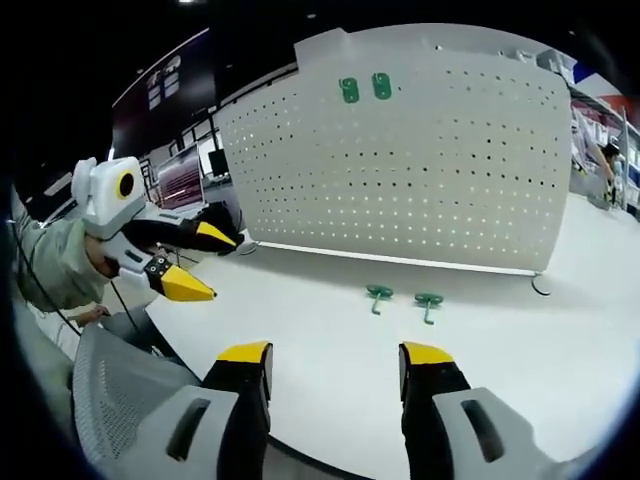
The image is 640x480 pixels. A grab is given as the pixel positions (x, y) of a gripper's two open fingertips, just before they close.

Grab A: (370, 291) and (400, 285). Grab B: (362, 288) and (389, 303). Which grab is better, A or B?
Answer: B

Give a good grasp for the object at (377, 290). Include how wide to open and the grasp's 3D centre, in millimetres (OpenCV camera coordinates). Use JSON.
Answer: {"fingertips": [[365, 298], [396, 291]], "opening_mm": 51, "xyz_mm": [77, 77, 323]}

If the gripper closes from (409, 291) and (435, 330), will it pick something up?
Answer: Yes

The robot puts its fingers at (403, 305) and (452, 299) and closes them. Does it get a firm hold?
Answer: Yes

